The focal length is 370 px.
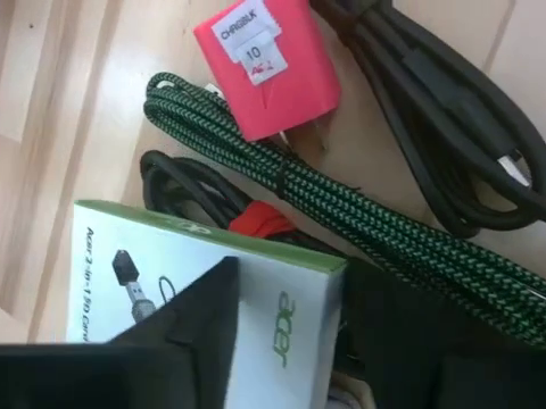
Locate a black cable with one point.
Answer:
(461, 125)

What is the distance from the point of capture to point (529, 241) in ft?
0.384

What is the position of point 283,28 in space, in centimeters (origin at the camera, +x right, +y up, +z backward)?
(0.3, 4.9, -10.4)

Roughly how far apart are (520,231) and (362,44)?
0.077 meters

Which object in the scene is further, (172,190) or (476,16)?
(172,190)

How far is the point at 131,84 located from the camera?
179 millimetres

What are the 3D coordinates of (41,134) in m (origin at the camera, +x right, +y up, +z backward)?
(-0.133, 0.040, -0.206)

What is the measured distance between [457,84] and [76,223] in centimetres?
13.7

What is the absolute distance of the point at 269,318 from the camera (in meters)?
0.100

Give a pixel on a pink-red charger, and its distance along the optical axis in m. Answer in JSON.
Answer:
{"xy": [262, 63], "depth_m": 0.108}

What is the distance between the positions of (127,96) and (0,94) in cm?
10.6

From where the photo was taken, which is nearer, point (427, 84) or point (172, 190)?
point (427, 84)

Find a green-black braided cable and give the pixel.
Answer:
[370,244]

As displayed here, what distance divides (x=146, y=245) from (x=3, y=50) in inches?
7.56

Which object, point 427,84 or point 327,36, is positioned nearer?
point 427,84

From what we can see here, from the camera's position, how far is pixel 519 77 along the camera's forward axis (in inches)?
4.67

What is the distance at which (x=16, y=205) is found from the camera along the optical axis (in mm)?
214

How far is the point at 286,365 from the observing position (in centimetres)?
9.9

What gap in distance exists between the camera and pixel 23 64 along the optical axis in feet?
0.697

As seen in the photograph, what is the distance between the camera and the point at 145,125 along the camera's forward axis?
17.6 cm
